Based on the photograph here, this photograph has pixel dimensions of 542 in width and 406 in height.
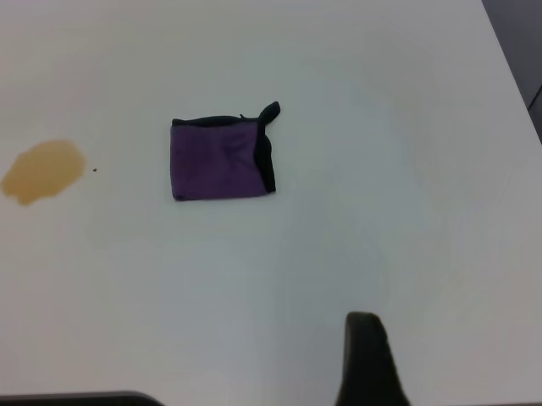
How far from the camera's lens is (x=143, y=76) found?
0.660m

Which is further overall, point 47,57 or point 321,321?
point 47,57

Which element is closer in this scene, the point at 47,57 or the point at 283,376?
the point at 283,376

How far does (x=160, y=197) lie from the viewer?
559mm

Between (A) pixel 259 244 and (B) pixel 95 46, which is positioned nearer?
(A) pixel 259 244

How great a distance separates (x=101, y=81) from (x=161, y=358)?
0.370 meters

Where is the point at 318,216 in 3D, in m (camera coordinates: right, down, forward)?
(0.055, 0.009, 0.541)

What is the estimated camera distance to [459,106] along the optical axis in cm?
61.9

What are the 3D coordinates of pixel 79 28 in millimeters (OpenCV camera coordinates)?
(-256, -246, 713)

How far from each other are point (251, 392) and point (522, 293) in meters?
0.269

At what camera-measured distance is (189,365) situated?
460 mm

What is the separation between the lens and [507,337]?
467 mm

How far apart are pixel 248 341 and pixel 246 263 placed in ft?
0.259

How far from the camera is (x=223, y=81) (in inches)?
25.67

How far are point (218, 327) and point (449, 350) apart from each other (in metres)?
0.209

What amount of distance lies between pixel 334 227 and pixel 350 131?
0.134m

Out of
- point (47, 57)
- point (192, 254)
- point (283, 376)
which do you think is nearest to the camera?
point (283, 376)

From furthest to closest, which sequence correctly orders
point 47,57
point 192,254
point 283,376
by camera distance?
point 47,57 > point 192,254 > point 283,376

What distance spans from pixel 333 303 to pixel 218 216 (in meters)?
0.151

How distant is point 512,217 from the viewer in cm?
53.5

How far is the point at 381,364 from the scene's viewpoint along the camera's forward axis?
0.337 ft

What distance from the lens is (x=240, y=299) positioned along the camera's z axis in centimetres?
49.3

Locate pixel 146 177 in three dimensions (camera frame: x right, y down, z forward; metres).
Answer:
(-0.133, -0.034, 0.574)
